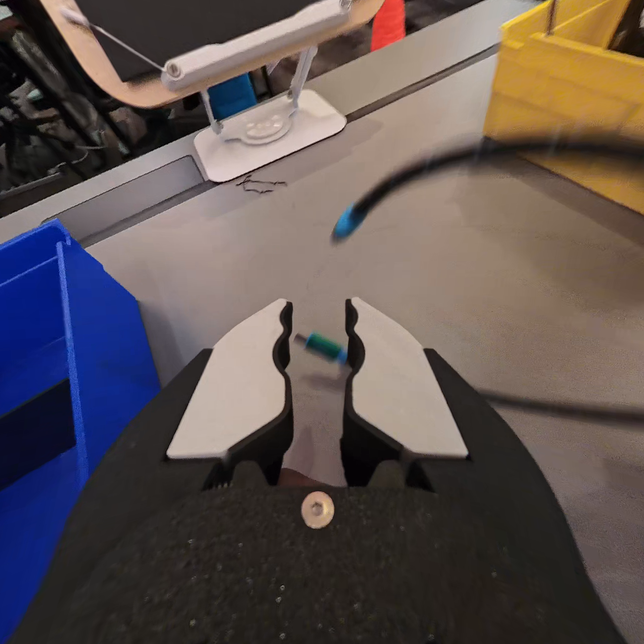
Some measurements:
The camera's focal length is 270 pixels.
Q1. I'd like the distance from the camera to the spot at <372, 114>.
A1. Relative to the camera, the spot at <372, 114> sits at a depth of 16.4 inches.

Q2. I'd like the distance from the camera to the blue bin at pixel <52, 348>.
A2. Relative to the camera, the blue bin at pixel <52, 348> sits at a depth of 11.6 inches.

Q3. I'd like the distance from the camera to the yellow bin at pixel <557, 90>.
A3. Relative to the camera, the yellow bin at pixel <557, 90> sits at a depth of 10.3 inches.

